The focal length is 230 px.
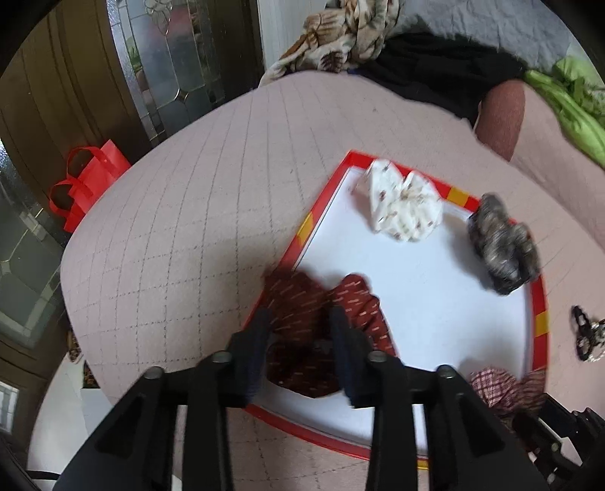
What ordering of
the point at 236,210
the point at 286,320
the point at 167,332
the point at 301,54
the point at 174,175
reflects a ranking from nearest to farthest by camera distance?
1. the point at 286,320
2. the point at 167,332
3. the point at 236,210
4. the point at 174,175
5. the point at 301,54

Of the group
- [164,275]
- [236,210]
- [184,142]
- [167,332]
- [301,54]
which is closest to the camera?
[167,332]

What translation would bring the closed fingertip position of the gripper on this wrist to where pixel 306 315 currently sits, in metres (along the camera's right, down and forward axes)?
(0.003, -0.002, -0.013)

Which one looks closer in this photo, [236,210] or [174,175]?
[236,210]

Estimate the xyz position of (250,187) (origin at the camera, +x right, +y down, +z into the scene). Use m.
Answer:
(-0.058, -0.076, 0.259)

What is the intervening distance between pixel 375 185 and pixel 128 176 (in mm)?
397

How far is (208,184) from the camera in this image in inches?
10.59

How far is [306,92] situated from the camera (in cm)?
43.3

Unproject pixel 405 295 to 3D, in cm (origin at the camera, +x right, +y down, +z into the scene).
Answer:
(8.6, 3.5, 17.4)

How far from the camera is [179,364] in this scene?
0.151 metres

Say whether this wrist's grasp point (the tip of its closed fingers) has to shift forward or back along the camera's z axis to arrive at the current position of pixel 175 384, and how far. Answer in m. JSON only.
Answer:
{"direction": "back", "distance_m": 0.068}

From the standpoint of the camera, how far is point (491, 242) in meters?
0.144

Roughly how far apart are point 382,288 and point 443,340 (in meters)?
0.068

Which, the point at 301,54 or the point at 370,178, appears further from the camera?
the point at 301,54

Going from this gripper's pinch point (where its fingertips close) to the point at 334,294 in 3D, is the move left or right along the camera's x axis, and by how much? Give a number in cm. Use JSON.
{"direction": "right", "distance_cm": 1.9}

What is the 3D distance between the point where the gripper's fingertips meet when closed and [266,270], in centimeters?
7.4

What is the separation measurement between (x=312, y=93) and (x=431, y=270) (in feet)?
1.495

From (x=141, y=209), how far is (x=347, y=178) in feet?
0.885

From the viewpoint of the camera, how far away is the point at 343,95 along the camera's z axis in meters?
0.417

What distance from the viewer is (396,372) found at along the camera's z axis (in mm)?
68

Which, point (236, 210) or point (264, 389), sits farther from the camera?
point (236, 210)

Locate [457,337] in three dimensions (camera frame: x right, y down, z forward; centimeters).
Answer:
(12.8, 7.0, 14.9)

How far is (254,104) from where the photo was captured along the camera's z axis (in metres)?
0.418

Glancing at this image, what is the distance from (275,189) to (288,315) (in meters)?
0.174

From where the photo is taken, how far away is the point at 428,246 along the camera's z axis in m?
0.199

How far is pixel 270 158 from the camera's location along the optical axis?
0.293 meters

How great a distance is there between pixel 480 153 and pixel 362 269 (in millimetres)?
403
